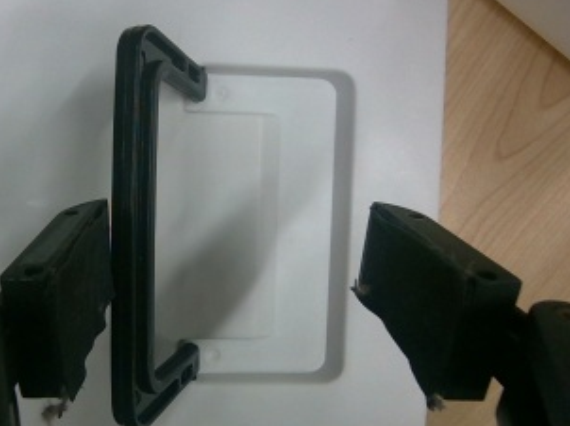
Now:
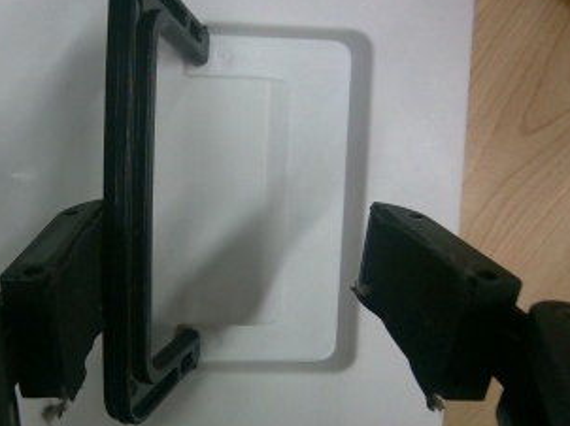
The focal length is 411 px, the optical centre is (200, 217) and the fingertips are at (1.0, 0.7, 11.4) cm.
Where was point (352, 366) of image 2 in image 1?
[341, 377]
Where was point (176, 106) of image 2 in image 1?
[176, 138]
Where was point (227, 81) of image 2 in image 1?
[223, 116]
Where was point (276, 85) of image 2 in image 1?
[267, 119]
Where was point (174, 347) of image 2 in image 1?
[175, 360]
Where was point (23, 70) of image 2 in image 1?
[38, 107]
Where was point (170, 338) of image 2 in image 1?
[172, 351]
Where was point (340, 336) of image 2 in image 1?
[329, 348]
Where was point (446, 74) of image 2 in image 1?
[423, 107]
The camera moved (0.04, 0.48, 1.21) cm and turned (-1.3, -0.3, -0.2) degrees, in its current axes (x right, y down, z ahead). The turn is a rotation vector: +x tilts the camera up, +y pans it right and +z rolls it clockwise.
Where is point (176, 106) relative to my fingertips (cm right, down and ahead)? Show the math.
Same point in image 1: (176, 138)
Lens distortion: small
Without the rotation = (176, 138) rotated by (1.3, 0.3, 0.2) degrees = (178, 128)
Parallax in y = 128 - 106 = 22 px
Pixels from centre = 128 - 217 = -89 px
Depth = (focal length · move down - pixels from centre · move ahead) / parallax = (411 · 0.48 - (-89) · 1.21) / 22 = (197.28 - (-107.69)) / 22 = 304.97 / 22 = 13.9 cm
Right of the camera = (x - centre x) · depth / focal length = (176 - 200) · 13.9 / 411 = -0.8 cm
Down from the camera = (y - centre y) · depth / focal length = (106 - 217) · 13.9 / 411 = -3.8 cm
From the fingertips = (right, down, depth) - fingertips = (-0.8, -3.8, 13.9) - (1.0, 0.7, 11.4) = (-1.8, -4.5, 2.5) cm
Between the fingers? no
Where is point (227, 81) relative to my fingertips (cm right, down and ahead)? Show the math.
Same point in image 1: (223, 116)
Lens distortion: small
Without the rotation = (223, 116) rotated by (1.3, 0.3, 0.2) degrees = (226, 106)
Parallax in y = 106 - 81 = 25 px
Pixels from centre = 106 - 217 = -111 px
Depth = (focal length · move down - pixels from centre · move ahead) / parallax = (411 · 0.48 - (-111) · 1.21) / 25 = (197.28 - (-134.31)) / 25 = 331.59 / 25 = 13.3 cm
Right of the camera = (x - centre x) · depth / focal length = (227 - 200) · 13.3 / 411 = 0.9 cm
Down from the camera = (y - centre y) · depth / focal length = (81 - 217) · 13.3 / 411 = -4.4 cm
From the fingertips = (right, down, depth) - fingertips = (0.9, -4.4, 13.3) - (1.0, 0.7, 11.4) = (-0.1, -5.1, 1.9) cm
Between the fingers? no
